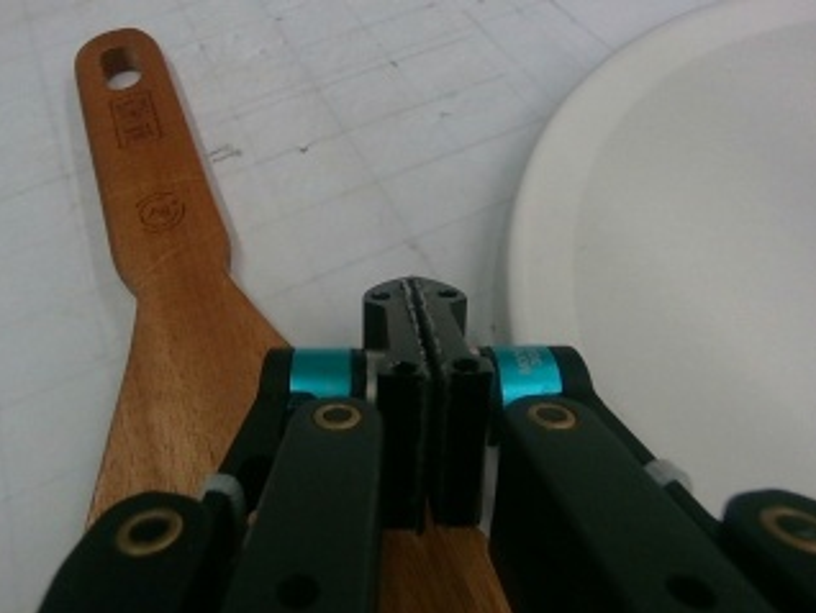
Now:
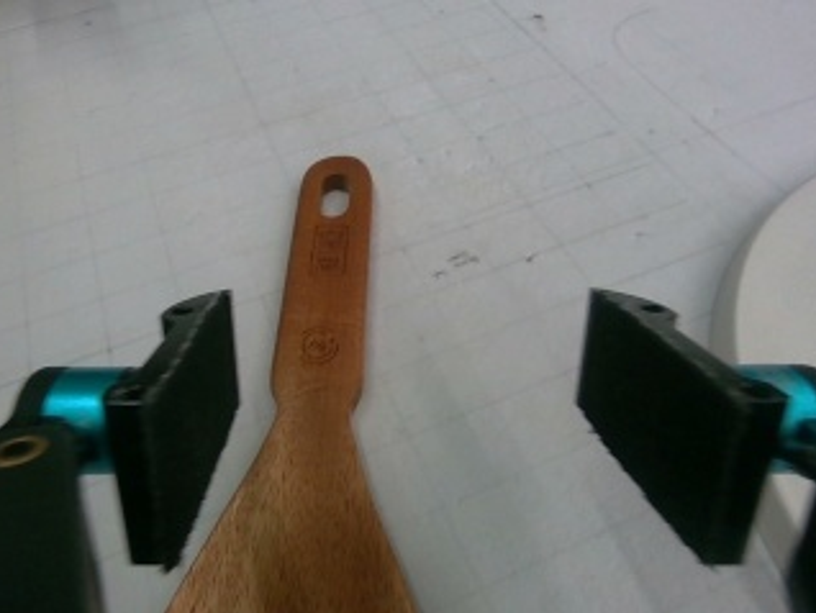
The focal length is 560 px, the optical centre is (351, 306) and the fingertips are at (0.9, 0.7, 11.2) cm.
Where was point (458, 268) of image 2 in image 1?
[216, 162]
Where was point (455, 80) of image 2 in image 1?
out of view
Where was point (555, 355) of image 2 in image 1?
[333, 248]
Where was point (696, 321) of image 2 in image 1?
[491, 210]
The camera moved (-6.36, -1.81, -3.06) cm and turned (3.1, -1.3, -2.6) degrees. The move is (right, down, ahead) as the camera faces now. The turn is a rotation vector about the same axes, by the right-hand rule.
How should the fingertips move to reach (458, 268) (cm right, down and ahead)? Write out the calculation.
Same point in image 1: (216, 162)
Lens distortion: small
Corrected for the turn = (216, 162) rotated by (-3.1, 1.3, 2.6) degrees = (237, 189)
Shift in x = 237 - 458 = -221 px
Pixels from centre = 237 - 351 = -114 px
Depth = (focal length × move right - pixels from centre × move ahead) / shift = (560 × (-6.36) - (-114) × (-3.06)) / (-221) = (-3561.6 - 348.84) / (-221) = -3910.44 / (-221) = 17.7 cm
Right of the camera = (x - centre x) × depth / focal length = (458 - 351) × 17.7 / 560 = 3.4 cm
Down from the camera = (y - centre y) × depth / focal length = (268 - 306) × 17.7 / 560 = -1.2 cm
From the fingertips = (right, down, depth) - fingertips = (3.4, -1.2, 17.7) - (0.9, 0.7, 11.2) = (2.5, -1.9, 6.5) cm
Between the fingers? no
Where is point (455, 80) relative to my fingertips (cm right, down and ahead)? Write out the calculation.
Same point in image 1: out of view, so can't triangulate
Depth by eye ≈ 23.0 cm
Right of the camera = (x - centre x) × depth / focal length = (455 - 351) × 23.0 / 560 = 4.3 cm
Down from the camera = (y - centre y) × depth / focal length = (80 - 306) × 23.0 / 560 = -9.3 cm
From the fingertips = (right, down, depth) - fingertips = (4.3, -9.3, 23.0) - (0.9, 0.7, 11.2) = (3.4, -10.0, 11.8) cm
Between the fingers? no
